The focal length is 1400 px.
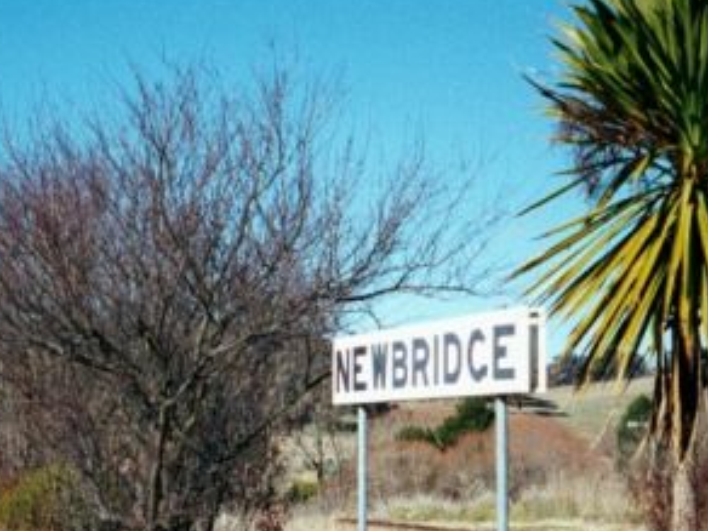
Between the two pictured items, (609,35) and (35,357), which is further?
(35,357)

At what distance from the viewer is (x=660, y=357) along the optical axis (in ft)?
23.5

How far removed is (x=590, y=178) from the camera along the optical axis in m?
7.52

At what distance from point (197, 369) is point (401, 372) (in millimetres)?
2383

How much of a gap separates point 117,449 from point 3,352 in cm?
176

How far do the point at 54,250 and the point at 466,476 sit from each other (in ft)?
75.9

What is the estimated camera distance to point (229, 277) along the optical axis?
1235 centimetres

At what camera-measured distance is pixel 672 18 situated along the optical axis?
7.07 meters

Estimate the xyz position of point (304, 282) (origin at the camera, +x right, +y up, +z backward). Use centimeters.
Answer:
(-46, -16, -1288)

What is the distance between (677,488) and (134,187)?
6971 millimetres

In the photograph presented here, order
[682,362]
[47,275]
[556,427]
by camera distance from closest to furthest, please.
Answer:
1. [682,362]
2. [47,275]
3. [556,427]

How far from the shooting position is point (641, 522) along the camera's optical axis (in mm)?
24382

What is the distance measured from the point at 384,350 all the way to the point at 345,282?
2.55m

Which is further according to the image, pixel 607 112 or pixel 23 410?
pixel 23 410

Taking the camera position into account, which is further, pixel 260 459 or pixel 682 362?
pixel 260 459

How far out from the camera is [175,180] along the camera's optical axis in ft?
41.3

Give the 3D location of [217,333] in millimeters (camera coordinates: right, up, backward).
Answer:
(-1197, -593, -12142)

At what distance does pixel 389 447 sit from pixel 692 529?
30.1 m

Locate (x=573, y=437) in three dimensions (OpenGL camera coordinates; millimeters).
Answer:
(6337, -5027, -41134)

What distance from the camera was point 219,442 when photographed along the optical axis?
1246cm

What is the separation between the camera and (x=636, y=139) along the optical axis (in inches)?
292

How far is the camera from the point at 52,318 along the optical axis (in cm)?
1180

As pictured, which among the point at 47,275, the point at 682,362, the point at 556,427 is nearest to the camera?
the point at 682,362
